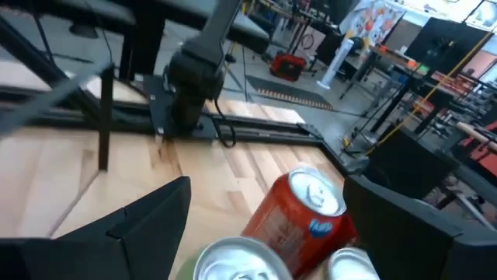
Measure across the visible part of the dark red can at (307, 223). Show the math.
Actual span: about 7.4 cm
Edges: (268, 191), (337, 248)
Apparent span = sqrt((337 - 268)^2 + (248 - 191)^2) = 89 px
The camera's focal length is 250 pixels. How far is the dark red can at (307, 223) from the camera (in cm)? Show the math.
Distance = focal length * actual span / apparent span = 250 * 7.4 / 89 = 20.8 cm
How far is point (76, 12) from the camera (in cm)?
63.1
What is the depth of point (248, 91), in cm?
282.1
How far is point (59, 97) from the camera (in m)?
0.157
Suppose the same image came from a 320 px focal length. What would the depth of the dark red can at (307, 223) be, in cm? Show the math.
Distance = focal length * actual span / apparent span = 320 * 7.4 / 89 = 26.6 cm
